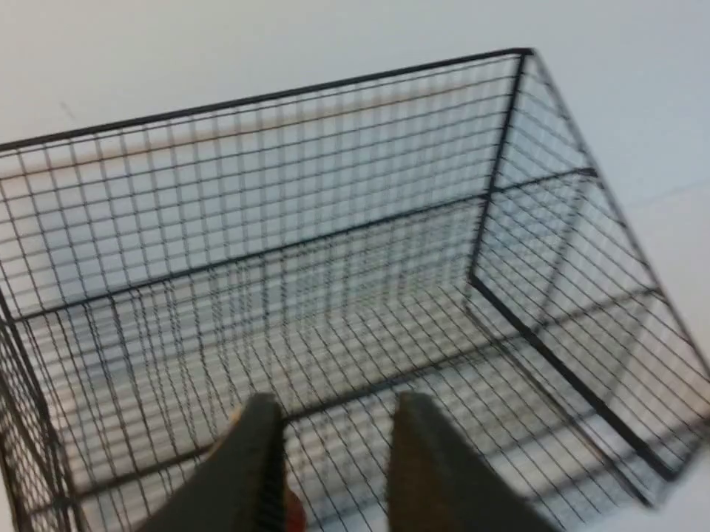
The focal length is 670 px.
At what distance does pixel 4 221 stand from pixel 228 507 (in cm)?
38.4

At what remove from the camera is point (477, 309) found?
611mm

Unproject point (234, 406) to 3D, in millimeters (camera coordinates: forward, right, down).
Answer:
(517, -94, 110)

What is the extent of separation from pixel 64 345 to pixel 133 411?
76mm

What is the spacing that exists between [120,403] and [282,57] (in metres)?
0.291

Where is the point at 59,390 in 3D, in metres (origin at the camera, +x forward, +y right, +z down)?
(0.502, -0.225, 0.095)

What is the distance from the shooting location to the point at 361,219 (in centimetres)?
55.3

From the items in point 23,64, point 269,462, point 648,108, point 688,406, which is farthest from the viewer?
point 648,108

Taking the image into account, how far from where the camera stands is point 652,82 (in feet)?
2.110

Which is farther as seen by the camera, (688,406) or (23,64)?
(688,406)

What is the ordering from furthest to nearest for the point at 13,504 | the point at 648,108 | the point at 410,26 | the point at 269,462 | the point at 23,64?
the point at 648,108 → the point at 410,26 → the point at 23,64 → the point at 13,504 → the point at 269,462

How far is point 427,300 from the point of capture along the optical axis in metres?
0.620

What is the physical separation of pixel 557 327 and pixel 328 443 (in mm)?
238

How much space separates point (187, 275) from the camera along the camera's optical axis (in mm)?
497

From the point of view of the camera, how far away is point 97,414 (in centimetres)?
50.7

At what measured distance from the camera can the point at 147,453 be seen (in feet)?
1.580

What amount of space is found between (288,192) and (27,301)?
0.645 ft

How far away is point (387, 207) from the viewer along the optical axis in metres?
0.560

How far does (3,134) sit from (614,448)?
463 mm

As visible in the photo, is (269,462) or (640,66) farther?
(640,66)

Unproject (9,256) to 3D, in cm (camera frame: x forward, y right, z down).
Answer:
(41.6, -21.8, -0.6)

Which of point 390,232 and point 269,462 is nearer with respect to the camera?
point 269,462

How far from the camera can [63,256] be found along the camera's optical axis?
0.435 meters
